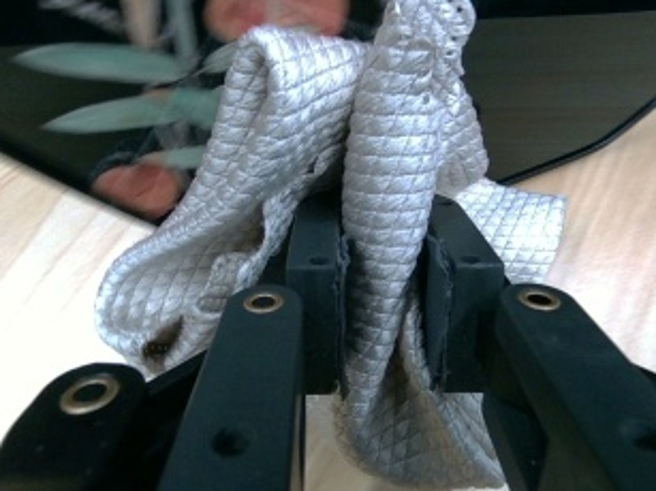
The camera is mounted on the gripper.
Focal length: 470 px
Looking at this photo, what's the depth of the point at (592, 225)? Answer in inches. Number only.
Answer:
5.1
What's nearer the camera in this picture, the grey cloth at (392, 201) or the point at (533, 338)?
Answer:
point at (533, 338)
